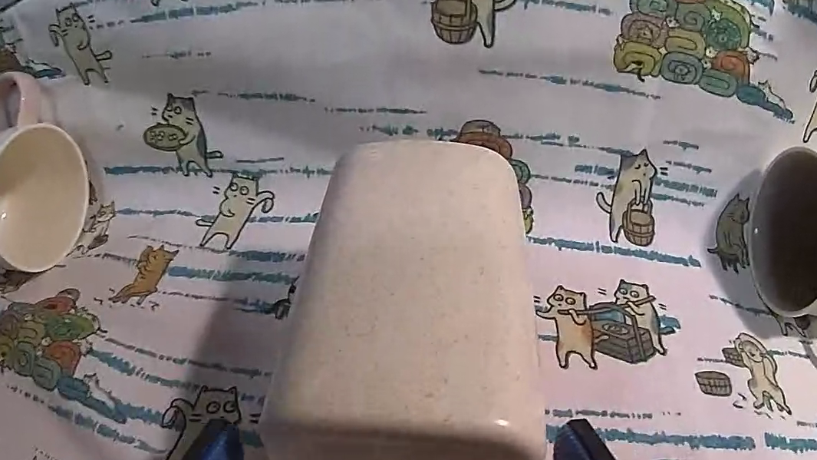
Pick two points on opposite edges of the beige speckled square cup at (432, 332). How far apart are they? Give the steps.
Actual span ≈ 5.9 cm
Edges: (288, 332), (535, 332)
Span in pixels = 535 − 288 = 247 px
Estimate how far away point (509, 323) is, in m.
0.108
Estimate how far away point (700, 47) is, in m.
0.156
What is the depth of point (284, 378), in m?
0.101
